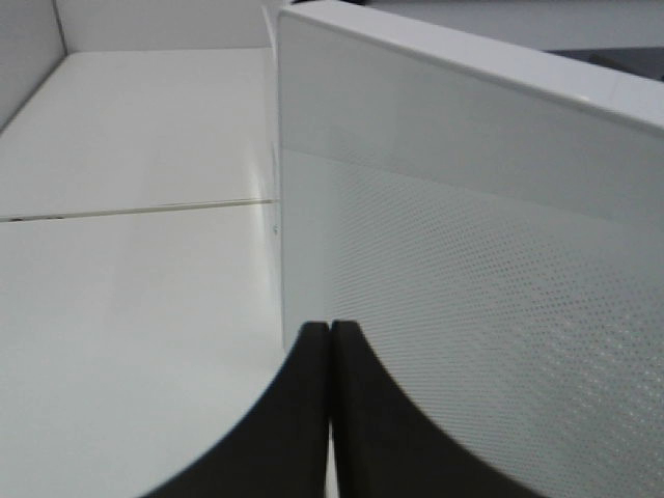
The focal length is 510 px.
Could you work out the distance between the point at x=135, y=434 and the point at x=443, y=449, in millimeters? Number only. 310
Is it the point at x=183, y=317 or the point at x=655, y=193 that's closer to the camera? point at x=655, y=193
How far away from the viewer does the point at x=443, y=449 sit, in millimeters? Number only. 69
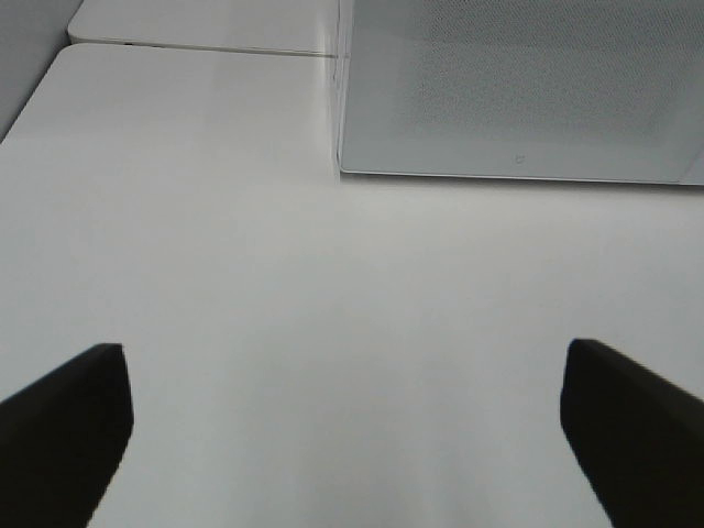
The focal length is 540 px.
Could you work out the distance between the bare bench at x=275, y=275 and the microwave at x=518, y=88, in millimeters? Number only. 246
Is it the point at x=240, y=79 or the point at x=43, y=462 that's closer to the camera? point at x=43, y=462
How far away from the viewer does the bare bench at x=275, y=275 sit, in millimeters? Number only. 439
